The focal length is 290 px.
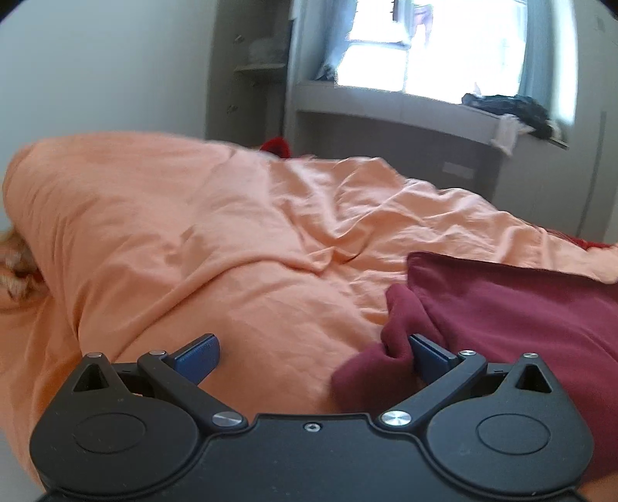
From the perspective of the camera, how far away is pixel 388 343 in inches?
5.60

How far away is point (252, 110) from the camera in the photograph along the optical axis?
6.686 feet

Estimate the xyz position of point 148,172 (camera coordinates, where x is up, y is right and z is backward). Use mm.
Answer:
(162, -283, -419)

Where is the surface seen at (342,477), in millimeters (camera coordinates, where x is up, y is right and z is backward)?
(-41, 6, -45)

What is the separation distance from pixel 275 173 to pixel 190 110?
50.93 inches

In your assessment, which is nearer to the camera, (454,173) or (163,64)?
(163,64)

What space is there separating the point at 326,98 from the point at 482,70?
146.5 centimetres

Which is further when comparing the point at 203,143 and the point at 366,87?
the point at 366,87

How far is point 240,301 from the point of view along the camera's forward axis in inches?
6.94

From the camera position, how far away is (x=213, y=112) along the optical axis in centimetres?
170.2

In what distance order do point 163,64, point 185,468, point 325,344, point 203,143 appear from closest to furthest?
1. point 185,468
2. point 325,344
3. point 203,143
4. point 163,64

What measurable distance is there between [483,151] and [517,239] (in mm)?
1767

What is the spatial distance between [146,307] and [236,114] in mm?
2153

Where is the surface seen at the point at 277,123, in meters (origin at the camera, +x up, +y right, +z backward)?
(1.215, -0.303, -2.223)

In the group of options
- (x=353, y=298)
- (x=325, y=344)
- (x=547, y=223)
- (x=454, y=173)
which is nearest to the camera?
(x=325, y=344)

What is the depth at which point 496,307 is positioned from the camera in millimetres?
214

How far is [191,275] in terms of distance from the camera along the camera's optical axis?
0.633 ft

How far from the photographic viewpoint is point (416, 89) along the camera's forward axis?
1.962 m

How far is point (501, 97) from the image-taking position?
1.277 m

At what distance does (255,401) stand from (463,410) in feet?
0.336

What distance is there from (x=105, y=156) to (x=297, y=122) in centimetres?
154.3

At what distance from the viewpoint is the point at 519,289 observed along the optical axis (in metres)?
0.245
